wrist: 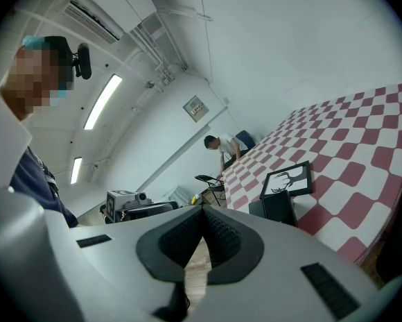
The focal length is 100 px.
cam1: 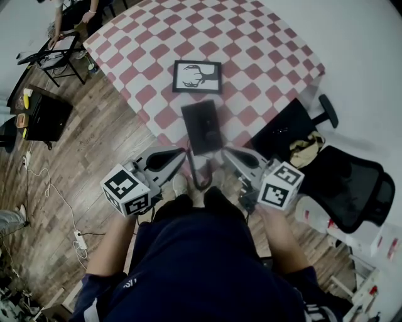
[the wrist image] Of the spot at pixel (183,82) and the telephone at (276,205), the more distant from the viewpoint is the spot at pixel (183,82).
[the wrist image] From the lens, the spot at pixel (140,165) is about 302 centimeters away.
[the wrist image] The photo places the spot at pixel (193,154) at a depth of 277 centimeters.
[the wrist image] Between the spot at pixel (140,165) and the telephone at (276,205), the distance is 347 centimeters.
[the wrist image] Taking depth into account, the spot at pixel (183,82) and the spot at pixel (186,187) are 291 centimeters apart.
